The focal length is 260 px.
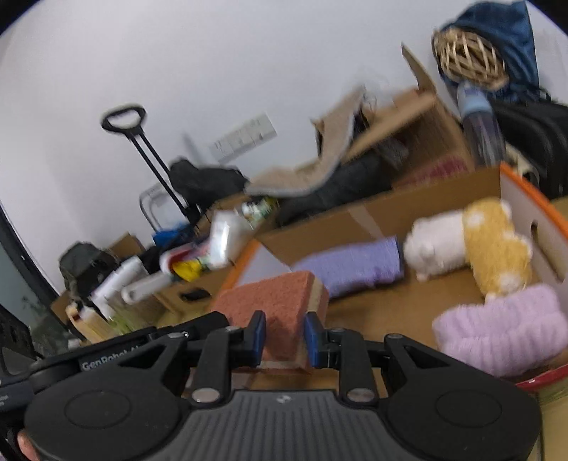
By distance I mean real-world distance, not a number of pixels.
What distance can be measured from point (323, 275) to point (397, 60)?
711 millimetres

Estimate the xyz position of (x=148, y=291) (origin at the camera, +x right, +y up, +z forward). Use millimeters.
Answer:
(-233, -59, 407)

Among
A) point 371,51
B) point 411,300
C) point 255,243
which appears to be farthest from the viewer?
point 371,51

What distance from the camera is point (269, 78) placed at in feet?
2.276

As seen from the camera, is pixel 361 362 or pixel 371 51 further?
pixel 371 51

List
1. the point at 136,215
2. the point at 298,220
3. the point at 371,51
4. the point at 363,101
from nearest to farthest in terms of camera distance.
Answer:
the point at 298,220, the point at 363,101, the point at 371,51, the point at 136,215

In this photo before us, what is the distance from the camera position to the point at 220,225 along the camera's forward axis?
36.7 cm

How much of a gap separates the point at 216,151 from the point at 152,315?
2.144 ft

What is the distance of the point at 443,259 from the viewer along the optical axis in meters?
0.206

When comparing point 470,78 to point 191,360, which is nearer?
point 191,360

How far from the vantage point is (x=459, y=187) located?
0.752 feet

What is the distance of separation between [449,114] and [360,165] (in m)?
0.229

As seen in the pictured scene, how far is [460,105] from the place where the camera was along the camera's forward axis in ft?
1.100

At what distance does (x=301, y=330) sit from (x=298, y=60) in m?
0.804

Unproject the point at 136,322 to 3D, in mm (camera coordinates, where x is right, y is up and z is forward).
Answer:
(-286, -128, 443)

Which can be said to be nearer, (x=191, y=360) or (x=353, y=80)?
(x=191, y=360)

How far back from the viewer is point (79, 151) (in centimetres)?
99.6

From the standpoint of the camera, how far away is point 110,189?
1106 mm

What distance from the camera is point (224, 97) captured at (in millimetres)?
761

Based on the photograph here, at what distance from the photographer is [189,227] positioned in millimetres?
718

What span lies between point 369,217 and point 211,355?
9.92 inches

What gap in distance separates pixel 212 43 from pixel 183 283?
0.796m

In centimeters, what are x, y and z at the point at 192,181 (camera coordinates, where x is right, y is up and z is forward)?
(-27.3, 22.4, 72.8)
